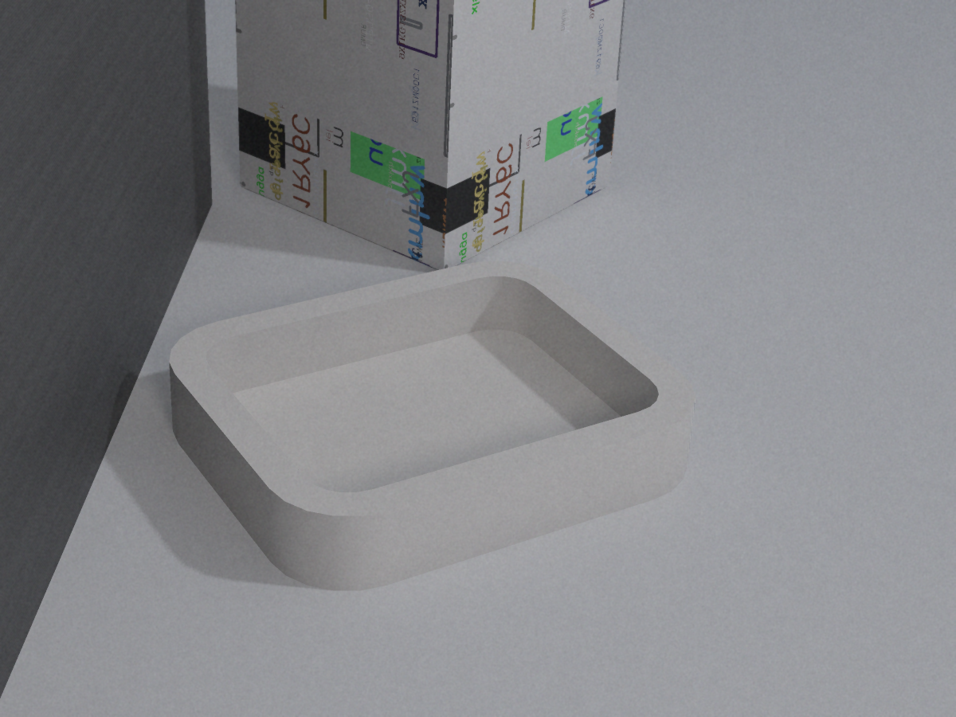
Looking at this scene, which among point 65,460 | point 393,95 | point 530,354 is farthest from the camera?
point 393,95

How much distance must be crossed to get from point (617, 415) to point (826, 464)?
0.145 feet

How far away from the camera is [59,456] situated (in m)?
0.319

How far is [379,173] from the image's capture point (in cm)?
42.8

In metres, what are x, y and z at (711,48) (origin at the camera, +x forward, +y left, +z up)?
(0.570, -0.075, 0.100)

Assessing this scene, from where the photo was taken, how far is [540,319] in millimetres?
390

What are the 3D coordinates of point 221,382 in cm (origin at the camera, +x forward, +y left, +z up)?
(34.9, 5.1, -0.5)

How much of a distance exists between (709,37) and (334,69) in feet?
0.634

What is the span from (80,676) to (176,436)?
0.241ft

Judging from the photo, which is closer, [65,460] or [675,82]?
[65,460]

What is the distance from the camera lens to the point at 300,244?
17.24 inches

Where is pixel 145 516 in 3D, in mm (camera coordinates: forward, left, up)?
(337, 64, -30)

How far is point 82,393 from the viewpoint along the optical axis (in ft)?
1.093

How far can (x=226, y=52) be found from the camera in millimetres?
549

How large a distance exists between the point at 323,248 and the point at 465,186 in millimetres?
41

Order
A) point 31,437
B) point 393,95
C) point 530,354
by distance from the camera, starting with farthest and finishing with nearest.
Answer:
point 393,95, point 530,354, point 31,437

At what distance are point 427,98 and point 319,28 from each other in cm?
3.5

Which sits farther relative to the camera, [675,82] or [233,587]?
[675,82]

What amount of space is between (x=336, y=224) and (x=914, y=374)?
0.483 ft

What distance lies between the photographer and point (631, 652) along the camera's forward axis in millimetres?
309

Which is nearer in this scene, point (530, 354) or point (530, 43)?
point (530, 354)

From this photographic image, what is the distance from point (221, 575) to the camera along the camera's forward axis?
0.322 meters

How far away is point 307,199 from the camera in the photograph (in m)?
0.449
